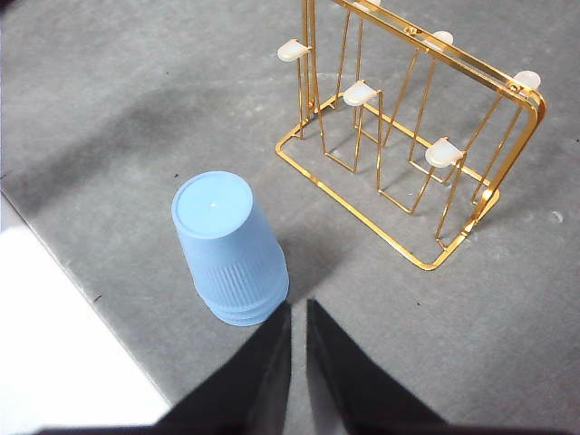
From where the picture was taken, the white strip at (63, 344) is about 38.6 cm away.
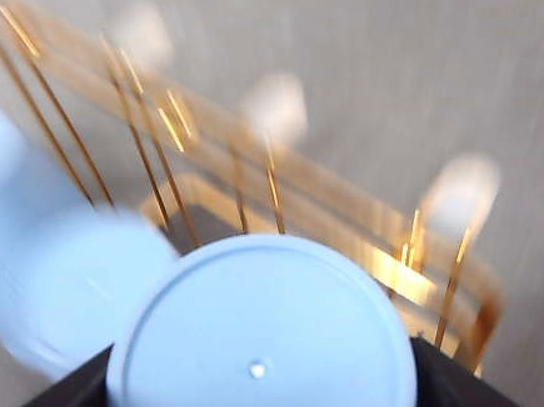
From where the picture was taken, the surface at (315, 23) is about 48.5 cm away.
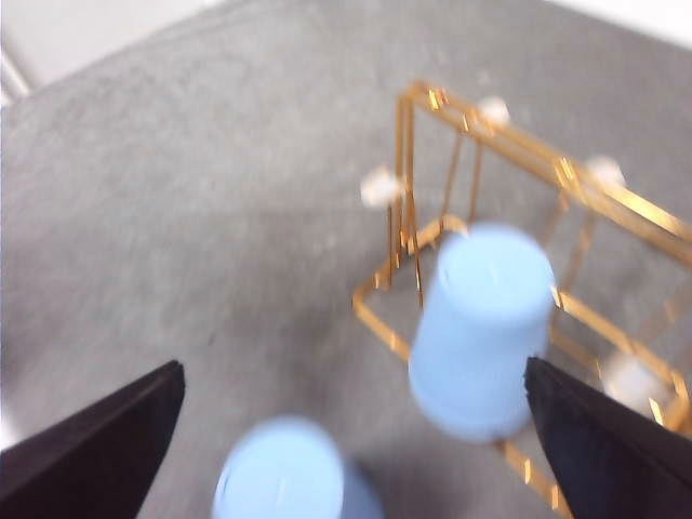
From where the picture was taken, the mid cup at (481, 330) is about 23.9 cm away.
